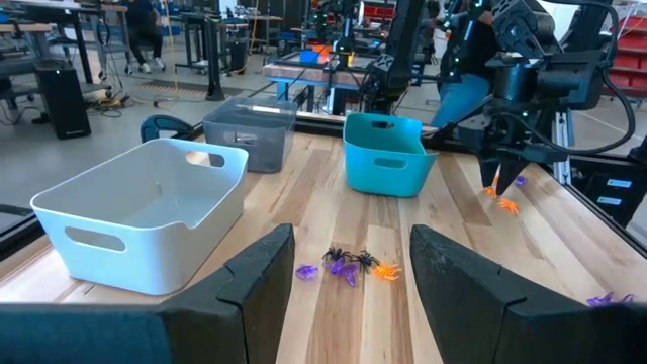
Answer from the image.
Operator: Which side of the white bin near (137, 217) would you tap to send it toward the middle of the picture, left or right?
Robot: Left
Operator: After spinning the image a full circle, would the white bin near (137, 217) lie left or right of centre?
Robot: Left
